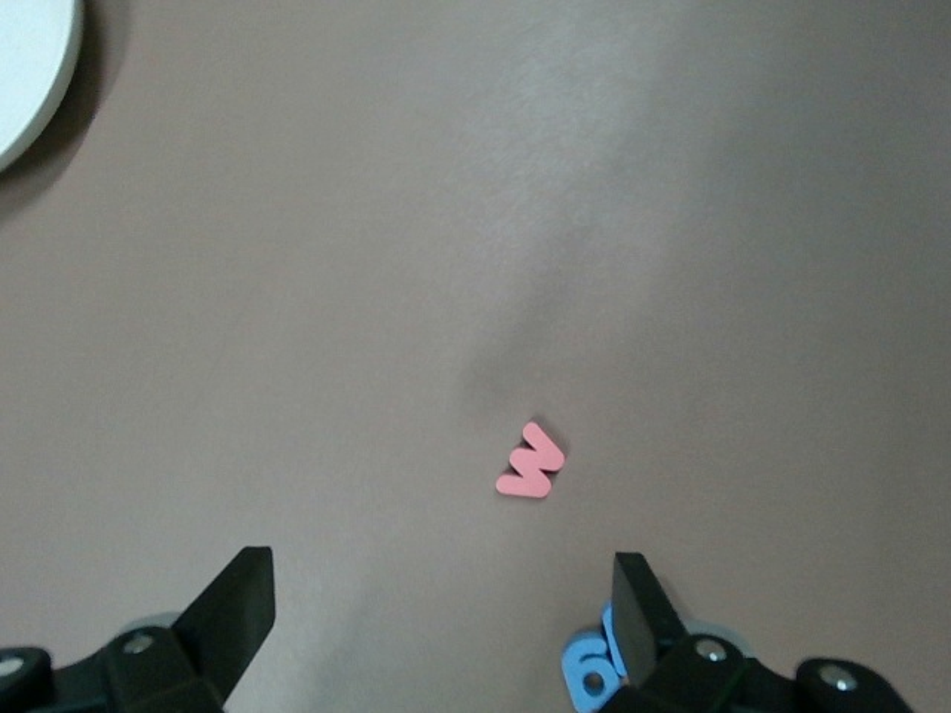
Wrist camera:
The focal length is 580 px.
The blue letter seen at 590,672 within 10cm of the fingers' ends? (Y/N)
N
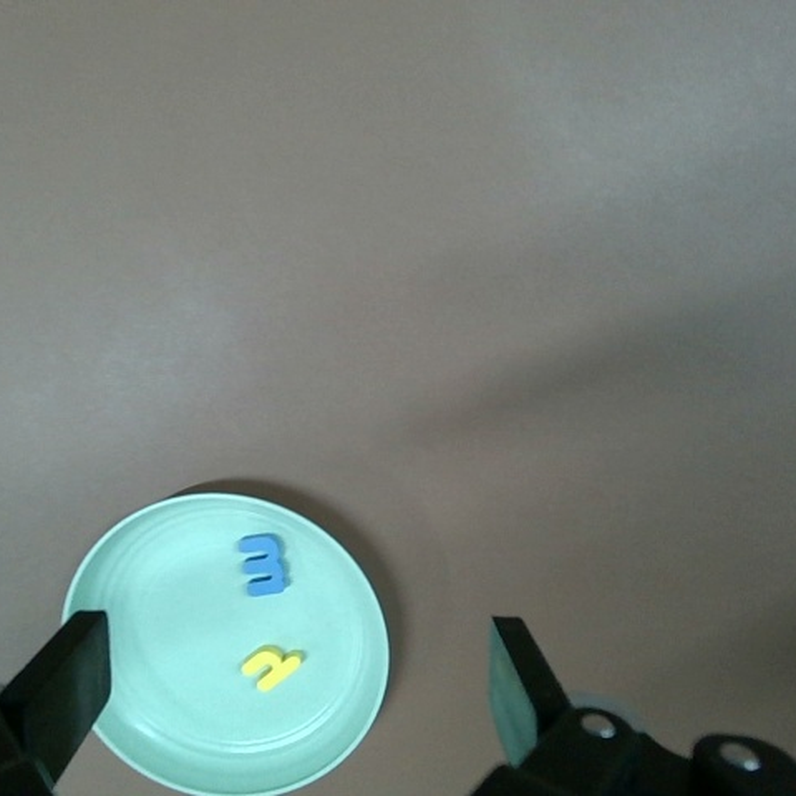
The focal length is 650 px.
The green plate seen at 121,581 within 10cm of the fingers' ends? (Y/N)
N
